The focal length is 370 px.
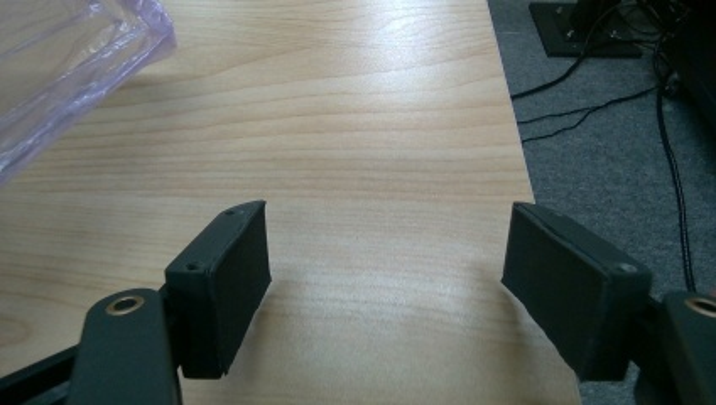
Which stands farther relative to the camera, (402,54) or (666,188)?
(666,188)

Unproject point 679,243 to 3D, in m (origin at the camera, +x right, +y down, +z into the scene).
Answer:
(0.790, 0.102, 0.892)

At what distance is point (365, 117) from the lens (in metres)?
0.147

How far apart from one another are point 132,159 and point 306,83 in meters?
0.075

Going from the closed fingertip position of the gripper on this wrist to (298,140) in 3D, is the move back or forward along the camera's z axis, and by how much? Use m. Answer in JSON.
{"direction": "forward", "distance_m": 0.029}

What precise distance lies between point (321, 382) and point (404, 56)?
0.138 m

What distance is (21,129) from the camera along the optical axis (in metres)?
0.149

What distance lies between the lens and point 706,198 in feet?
3.126

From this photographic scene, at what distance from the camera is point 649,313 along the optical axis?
6.4 cm

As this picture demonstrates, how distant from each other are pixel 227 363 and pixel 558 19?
162.8cm

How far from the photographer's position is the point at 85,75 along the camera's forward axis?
6.52 inches

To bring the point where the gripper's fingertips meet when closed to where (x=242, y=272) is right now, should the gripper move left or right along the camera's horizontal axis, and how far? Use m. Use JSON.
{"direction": "left", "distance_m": 0.033}

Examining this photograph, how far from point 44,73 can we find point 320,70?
0.127 metres

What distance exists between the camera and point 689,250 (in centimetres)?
88.1

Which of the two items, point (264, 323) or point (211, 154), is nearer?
point (264, 323)

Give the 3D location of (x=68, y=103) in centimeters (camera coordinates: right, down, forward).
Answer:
(-12.3, -4.2, 15.5)

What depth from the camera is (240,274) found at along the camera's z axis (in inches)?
2.97

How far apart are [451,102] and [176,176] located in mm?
111

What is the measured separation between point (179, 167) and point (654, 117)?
54.72 inches

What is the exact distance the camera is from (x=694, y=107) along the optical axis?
43.94 inches

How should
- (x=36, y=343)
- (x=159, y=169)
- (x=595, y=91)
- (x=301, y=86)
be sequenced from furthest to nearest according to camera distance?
(x=595, y=91) → (x=301, y=86) → (x=159, y=169) → (x=36, y=343)

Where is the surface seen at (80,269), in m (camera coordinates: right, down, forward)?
(-0.088, 0.021, 0.116)

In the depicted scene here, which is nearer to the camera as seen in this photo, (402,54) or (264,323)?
(264,323)

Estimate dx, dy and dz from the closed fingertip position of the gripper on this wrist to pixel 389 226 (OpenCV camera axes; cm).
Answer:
(0.2, 0.2, 0.9)

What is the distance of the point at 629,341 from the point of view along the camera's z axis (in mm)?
65

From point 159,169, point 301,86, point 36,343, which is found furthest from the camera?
point 301,86

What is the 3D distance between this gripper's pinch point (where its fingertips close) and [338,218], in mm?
19
